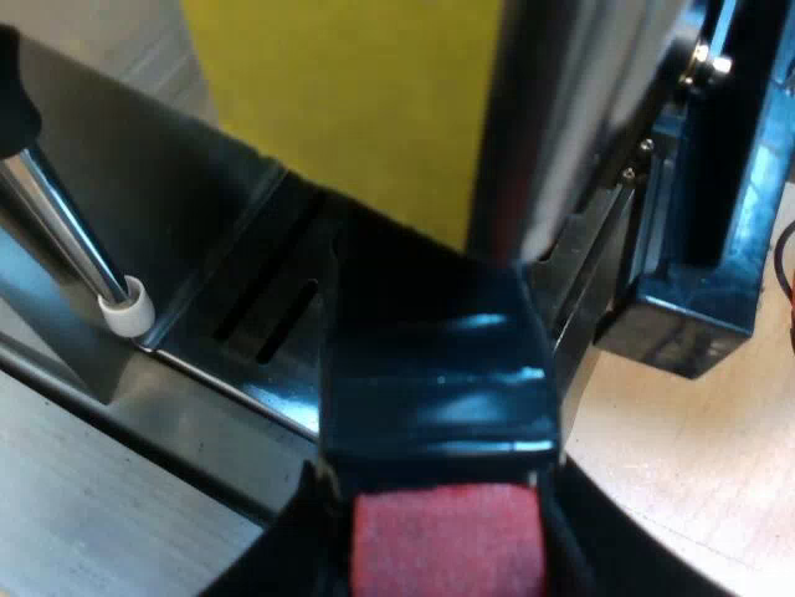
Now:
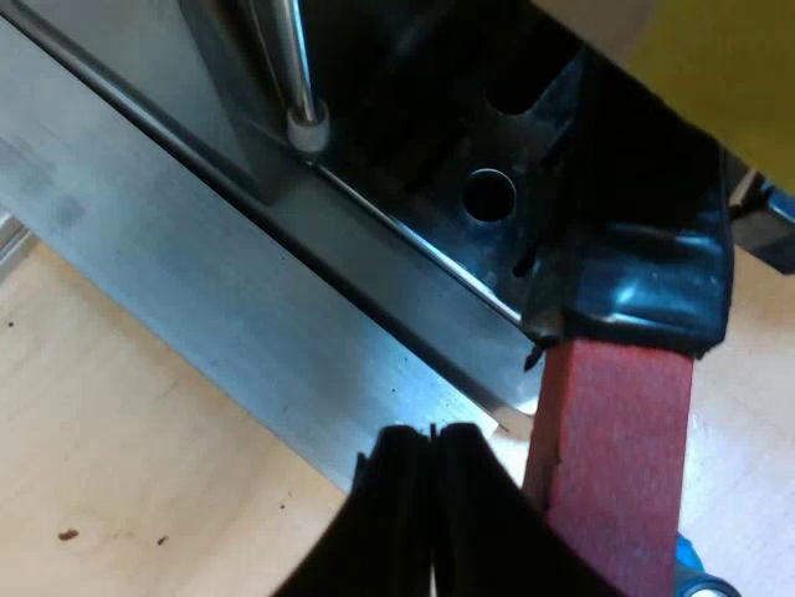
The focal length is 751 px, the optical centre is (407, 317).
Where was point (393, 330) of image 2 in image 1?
[262, 518]
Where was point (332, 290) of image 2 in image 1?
[186, 485]
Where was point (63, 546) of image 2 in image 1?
out of view
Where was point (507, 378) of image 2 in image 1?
hidden
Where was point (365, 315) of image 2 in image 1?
[228, 507]
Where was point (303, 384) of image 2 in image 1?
out of view
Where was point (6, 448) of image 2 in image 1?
out of view
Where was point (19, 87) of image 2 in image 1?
out of view
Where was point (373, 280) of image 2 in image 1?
[233, 465]
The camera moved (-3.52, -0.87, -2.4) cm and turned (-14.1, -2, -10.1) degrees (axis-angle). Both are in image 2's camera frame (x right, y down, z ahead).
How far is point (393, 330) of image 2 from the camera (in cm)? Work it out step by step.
In image 1: (262, 518)
Lens distortion: small
Without the rotation = (262, 518) rotated by (14.1, 2, 10.1) degrees = (277, 304)
Parallax in x = 277 − 393 = -116 px
Pixels from centre = 277 − 407 = -130 px
Depth = (focal length × move right − pixels from centre × move ahead) / parallax = (751 × (-3.52) − (-130) × (-2.4)) / (-116) = (-2643.52 − 312) / (-116) = -2955.52 / (-116) = 25.5 cm
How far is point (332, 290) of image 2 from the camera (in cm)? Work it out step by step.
In image 1: (186, 485)
Lens distortion: small
Without the rotation = (186, 485) rotated by (14.1, 2, 10.1) degrees = (209, 260)
Parallax in x = 209 − 332 = -123 px
Pixels from centre = 209 − 407 = -198 px
Depth = (focal length × move right − pixels from centre × move ahead) / parallax = (751 × (-3.52) − (-198) × (-2.4)) / (-123) = (-2643.52 − 475.2) / (-123) = -3118.72 / (-123) = 25.4 cm
